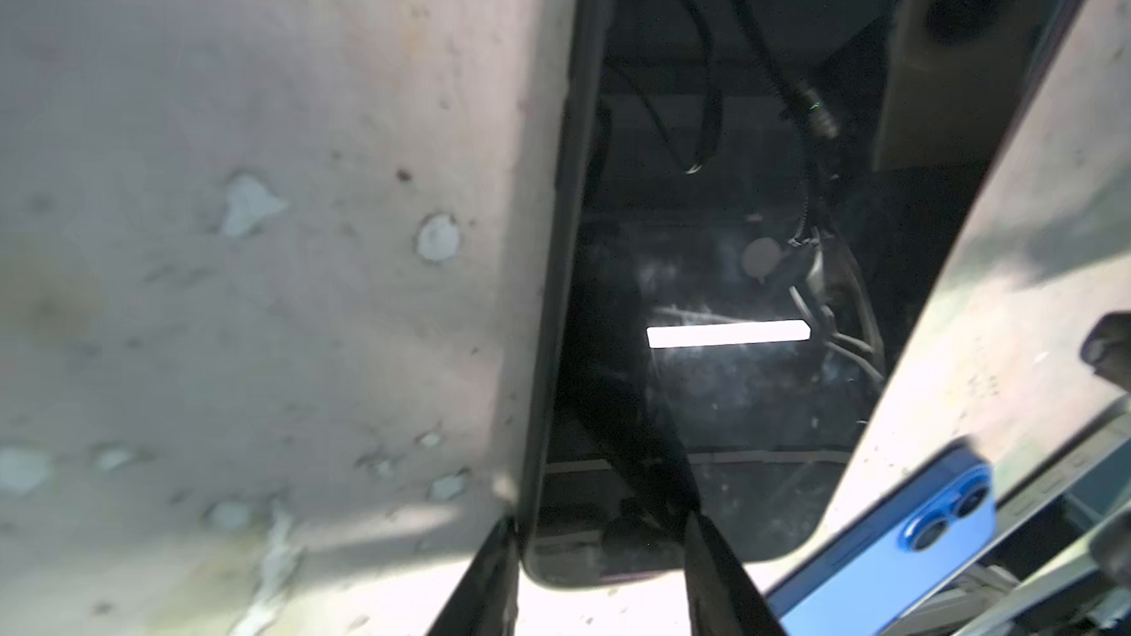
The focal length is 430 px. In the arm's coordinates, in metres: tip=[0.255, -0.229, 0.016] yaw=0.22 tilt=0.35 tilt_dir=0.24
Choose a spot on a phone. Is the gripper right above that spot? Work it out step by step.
Phone: at (930, 527)
Where the gripper would land: (596, 534)
Error right in the image ≈ 0.121 m
Error up in the image ≈ -0.049 m
Image right, in the arm's axes = (cos(yaw), sin(yaw)) = (cos(0.22), sin(0.22)) = (0.976, 0.218)
Image up, in the arm's axes = (-sin(yaw), cos(yaw)) = (-0.218, 0.976)
Move = error right * image right + error up * image up = 0.121 * (0.976, 0.218) + (-0.049) * (-0.218, 0.976) = (0.129, -0.021) m
New position = tip + move = (0.255, -0.229) + (0.129, -0.021) = (0.384, -0.250) m
Distance to move = sqrt(0.129^2 + (-0.021)^2) = 0.131 m
Lined up (within 0.02 m)? 0.131 >= 0.02, so no
